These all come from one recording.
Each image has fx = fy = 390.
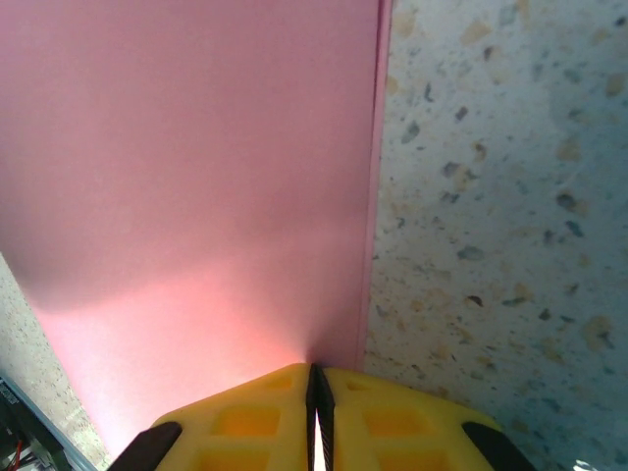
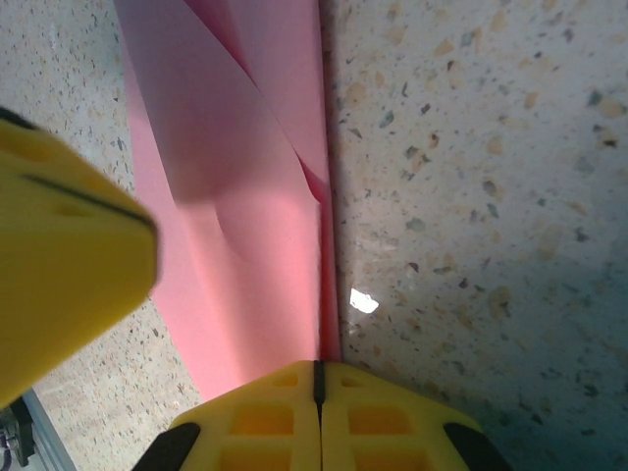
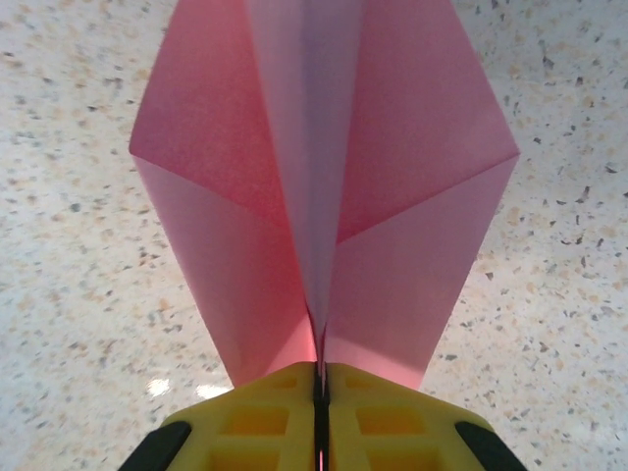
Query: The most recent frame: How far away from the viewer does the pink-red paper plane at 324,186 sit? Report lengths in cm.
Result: 9.1 cm
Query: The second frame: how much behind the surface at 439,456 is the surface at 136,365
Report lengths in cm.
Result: 11.8 cm
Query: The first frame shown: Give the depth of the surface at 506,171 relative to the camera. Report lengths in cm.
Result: 5.2 cm
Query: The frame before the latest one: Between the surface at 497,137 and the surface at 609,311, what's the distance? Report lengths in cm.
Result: 3.1 cm
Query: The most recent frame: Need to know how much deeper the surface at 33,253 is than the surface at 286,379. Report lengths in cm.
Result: 5.5 cm
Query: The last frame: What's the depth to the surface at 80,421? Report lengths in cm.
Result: 14.7 cm
